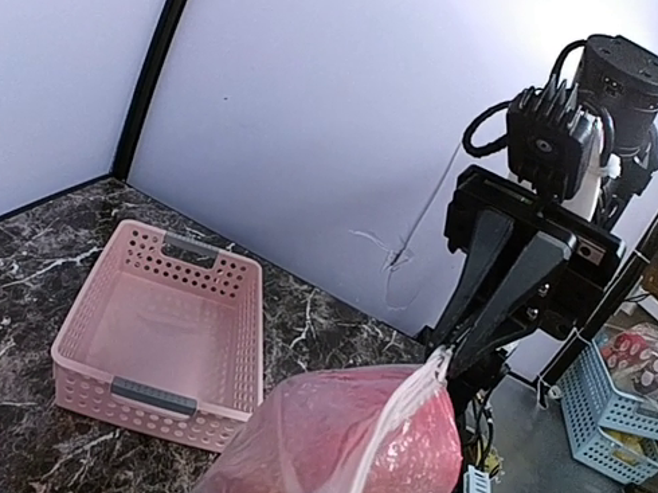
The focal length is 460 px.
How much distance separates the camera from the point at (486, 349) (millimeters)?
209
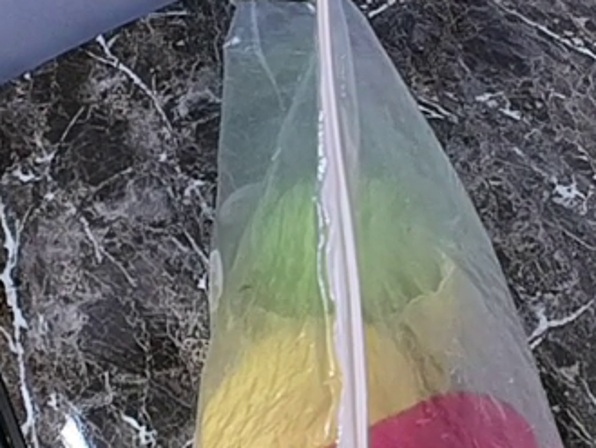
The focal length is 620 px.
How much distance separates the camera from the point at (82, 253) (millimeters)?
475
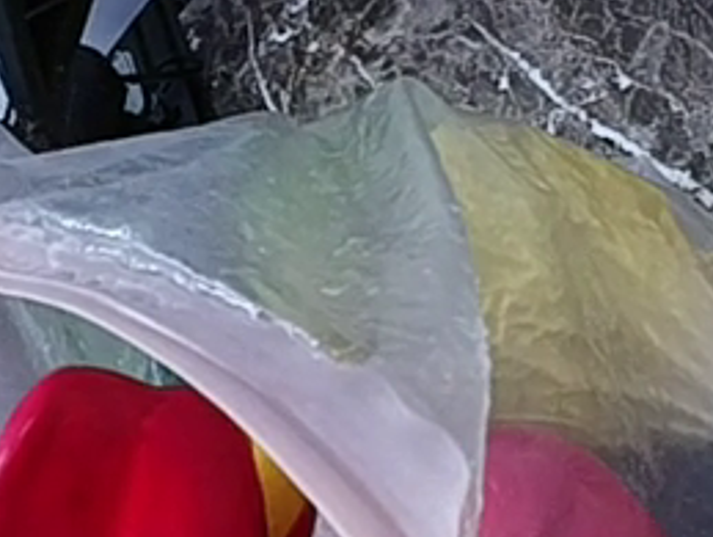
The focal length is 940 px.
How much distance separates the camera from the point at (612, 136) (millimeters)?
415
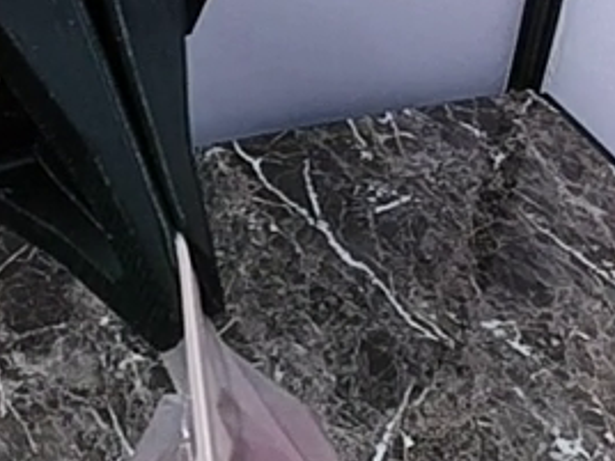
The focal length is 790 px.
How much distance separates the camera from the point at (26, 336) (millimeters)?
534
